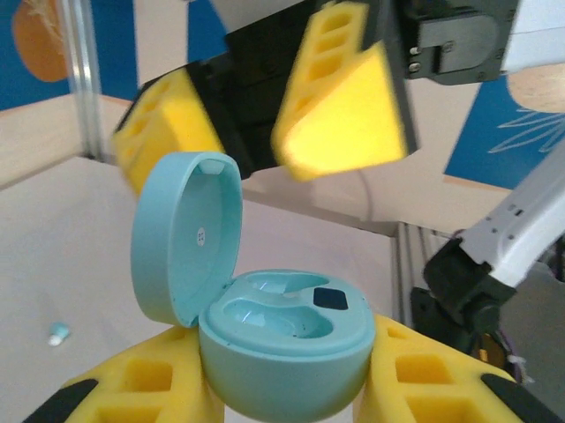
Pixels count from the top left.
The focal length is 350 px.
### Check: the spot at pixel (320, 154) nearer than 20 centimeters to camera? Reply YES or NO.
YES

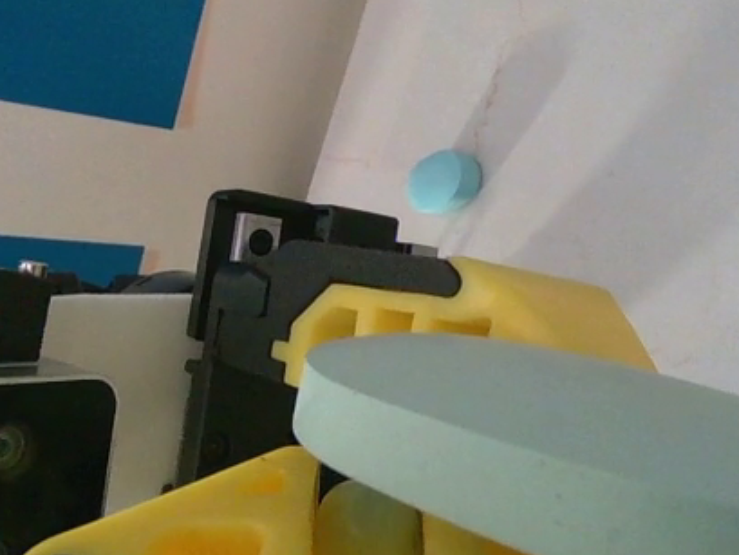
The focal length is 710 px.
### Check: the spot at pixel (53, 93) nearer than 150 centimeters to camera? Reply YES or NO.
YES

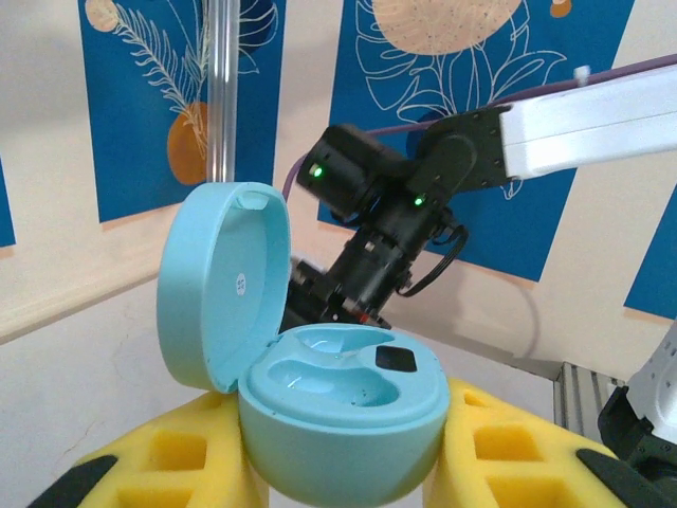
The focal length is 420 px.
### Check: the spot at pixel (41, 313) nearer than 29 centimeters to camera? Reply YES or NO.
NO

